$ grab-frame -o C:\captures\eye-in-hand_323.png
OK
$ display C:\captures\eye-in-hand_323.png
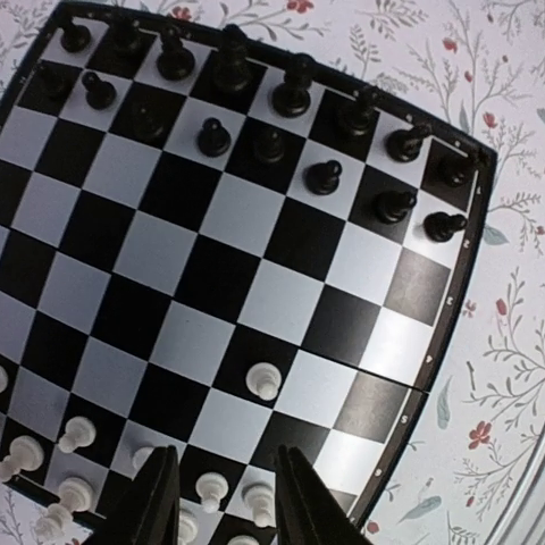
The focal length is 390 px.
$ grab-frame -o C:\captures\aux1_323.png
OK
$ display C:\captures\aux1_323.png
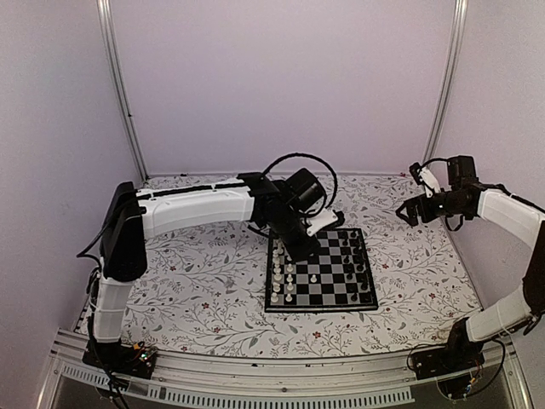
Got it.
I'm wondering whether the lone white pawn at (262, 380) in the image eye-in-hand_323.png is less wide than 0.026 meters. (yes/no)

Yes.

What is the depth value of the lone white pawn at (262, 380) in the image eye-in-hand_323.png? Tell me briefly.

Somewhere near 0.166 meters.

